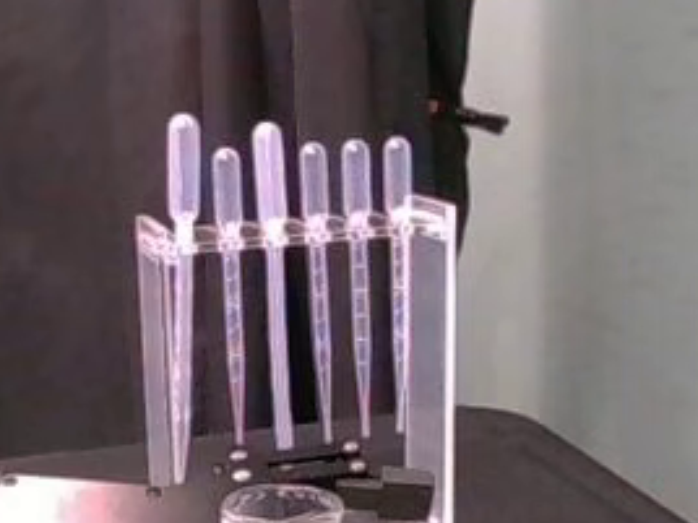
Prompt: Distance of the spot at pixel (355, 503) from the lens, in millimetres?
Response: About 369 millimetres from the camera.

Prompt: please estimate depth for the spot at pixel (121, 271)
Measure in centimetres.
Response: 118.9 centimetres, roughly.

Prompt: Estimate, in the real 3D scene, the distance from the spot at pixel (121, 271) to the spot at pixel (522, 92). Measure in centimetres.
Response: 55.0 centimetres

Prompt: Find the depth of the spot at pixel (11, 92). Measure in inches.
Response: Roughly 44.3 inches from the viewpoint.

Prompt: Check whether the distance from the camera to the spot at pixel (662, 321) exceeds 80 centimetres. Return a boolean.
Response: True

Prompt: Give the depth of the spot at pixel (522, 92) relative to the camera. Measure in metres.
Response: Its depth is about 1.322 metres.

